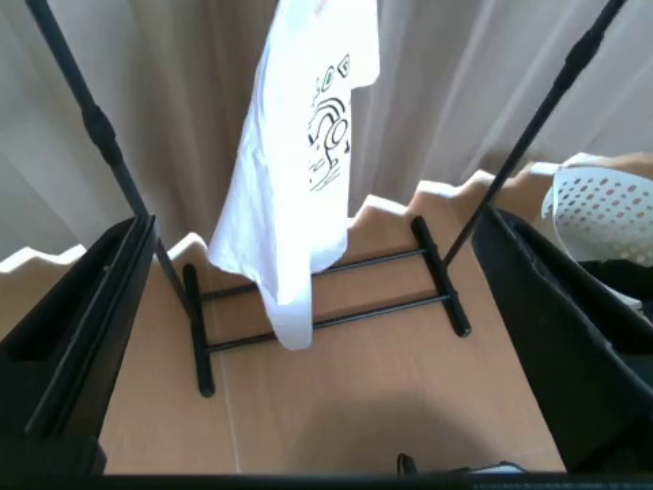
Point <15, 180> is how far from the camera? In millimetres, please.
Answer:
991 mm
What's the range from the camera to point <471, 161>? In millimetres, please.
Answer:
1457 mm
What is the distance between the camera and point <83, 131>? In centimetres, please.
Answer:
90.8 cm
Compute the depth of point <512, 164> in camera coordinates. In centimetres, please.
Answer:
94.9 cm
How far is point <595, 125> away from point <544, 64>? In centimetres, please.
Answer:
46.1 cm
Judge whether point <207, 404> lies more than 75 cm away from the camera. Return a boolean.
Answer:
true
